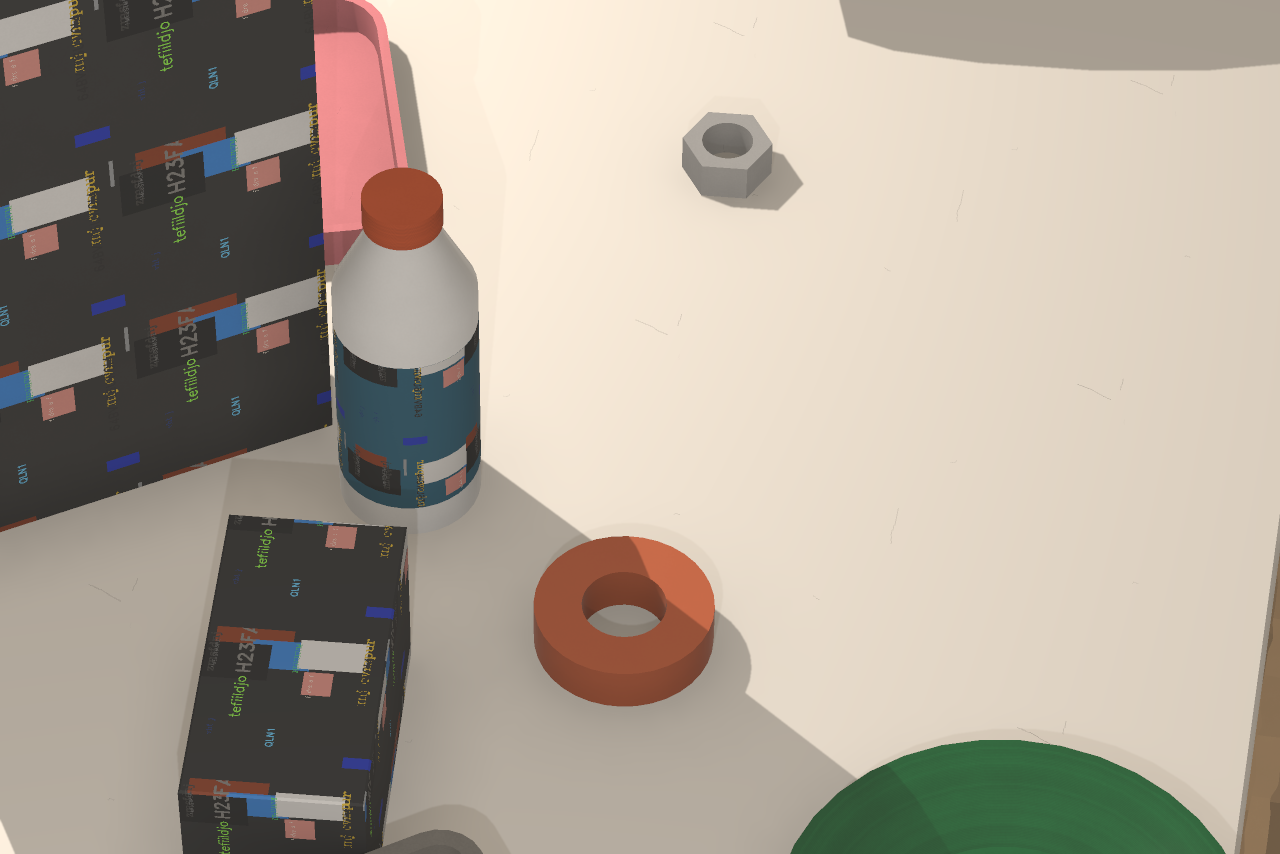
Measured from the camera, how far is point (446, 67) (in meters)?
2.072

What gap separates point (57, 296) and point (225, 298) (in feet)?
0.232

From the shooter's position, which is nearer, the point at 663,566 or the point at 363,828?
the point at 363,828

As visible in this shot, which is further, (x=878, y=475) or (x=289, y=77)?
(x=878, y=475)

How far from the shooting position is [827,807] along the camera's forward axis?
5.850 feet

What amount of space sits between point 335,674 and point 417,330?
0.462ft

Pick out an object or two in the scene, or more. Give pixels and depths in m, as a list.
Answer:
- nut [730, 140]: 2.035 m
- box [299, 690]: 1.748 m

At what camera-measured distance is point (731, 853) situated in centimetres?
179.4

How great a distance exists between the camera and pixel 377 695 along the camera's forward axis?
5.730 feet

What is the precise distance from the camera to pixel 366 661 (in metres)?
1.757

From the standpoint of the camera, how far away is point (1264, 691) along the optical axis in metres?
2.731

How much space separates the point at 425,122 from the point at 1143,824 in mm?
465

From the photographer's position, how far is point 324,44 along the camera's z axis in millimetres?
2076

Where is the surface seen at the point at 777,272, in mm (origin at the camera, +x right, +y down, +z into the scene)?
(56, -62, 1994)

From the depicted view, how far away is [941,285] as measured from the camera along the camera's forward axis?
78.34 inches

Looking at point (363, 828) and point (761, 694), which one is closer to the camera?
point (363, 828)

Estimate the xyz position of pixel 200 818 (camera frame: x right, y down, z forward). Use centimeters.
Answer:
(-15.4, 13.7, 172.6)

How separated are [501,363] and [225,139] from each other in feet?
0.667
